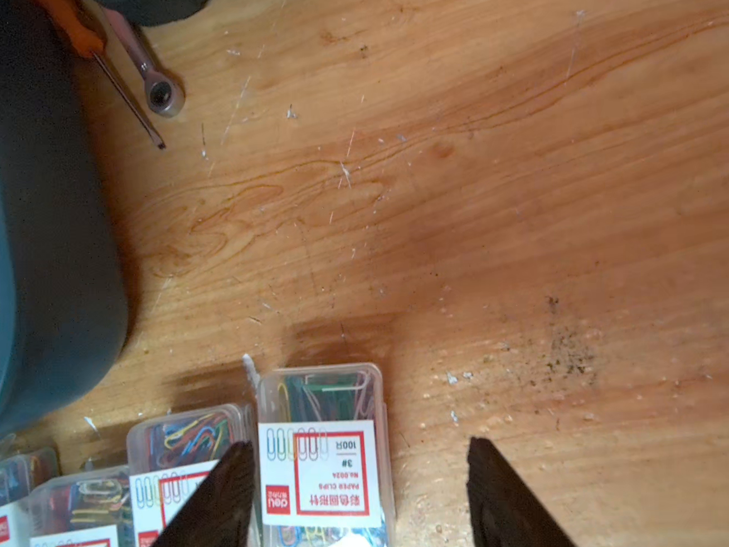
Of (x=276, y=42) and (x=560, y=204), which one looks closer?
(x=560, y=204)

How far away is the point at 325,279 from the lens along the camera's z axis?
0.180 m

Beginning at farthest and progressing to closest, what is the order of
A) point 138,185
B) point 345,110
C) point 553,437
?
point 138,185, point 345,110, point 553,437

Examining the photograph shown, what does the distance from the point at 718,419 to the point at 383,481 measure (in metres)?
0.129

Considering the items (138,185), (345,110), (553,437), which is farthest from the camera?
(138,185)

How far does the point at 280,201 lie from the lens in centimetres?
18.7

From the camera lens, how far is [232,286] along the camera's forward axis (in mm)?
190

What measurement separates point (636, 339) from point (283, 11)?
0.222 metres

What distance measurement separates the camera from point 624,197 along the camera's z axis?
0.511 feet

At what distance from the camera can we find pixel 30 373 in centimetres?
14.1

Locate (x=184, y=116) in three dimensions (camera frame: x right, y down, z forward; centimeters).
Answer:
(-10.0, -8.1, 20.2)

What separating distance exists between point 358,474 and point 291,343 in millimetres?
62

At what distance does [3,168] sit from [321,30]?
14.9cm

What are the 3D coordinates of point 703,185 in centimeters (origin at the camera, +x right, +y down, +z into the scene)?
(13.7, -3.3, 15.0)

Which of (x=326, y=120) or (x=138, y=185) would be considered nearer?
(x=326, y=120)

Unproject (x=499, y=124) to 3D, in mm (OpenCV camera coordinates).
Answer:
(61, -64, 168)

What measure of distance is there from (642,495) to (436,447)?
0.078 metres

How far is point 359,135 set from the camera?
18.1 centimetres

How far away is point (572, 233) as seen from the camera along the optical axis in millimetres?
159

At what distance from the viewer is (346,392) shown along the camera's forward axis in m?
0.154

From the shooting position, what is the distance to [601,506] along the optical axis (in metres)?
0.152

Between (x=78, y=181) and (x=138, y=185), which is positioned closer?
(x=78, y=181)

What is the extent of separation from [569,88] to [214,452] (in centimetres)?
21.5
